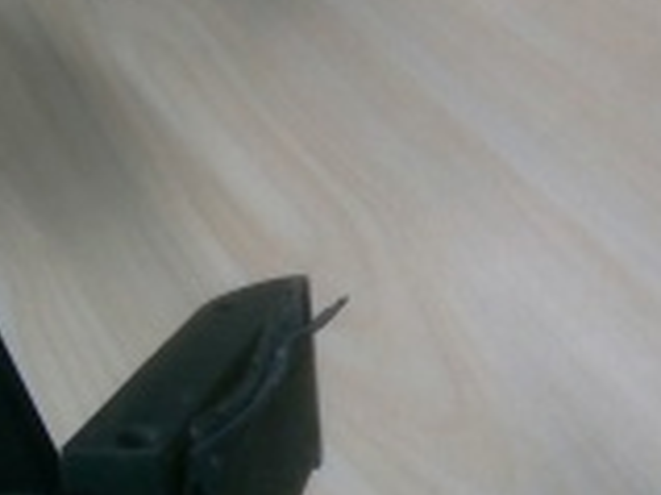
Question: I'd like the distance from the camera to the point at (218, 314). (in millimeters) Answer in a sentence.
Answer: In this image, the depth of the point at (218, 314) is roughly 93 millimeters.

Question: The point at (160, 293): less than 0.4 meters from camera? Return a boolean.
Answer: true

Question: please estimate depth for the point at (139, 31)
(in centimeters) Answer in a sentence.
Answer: Measured from the camera, the point at (139, 31) is 26.2 centimeters away.

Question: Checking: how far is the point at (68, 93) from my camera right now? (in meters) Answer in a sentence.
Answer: Looking through the camera, the point at (68, 93) is about 0.254 meters away.

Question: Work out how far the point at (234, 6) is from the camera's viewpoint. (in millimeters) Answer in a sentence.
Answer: The point at (234, 6) lies at roughly 257 millimeters from the camera.

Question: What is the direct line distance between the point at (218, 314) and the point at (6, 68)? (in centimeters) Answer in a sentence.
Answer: A straight line from the point at (218, 314) to the point at (6, 68) would be 19.7 centimeters long.

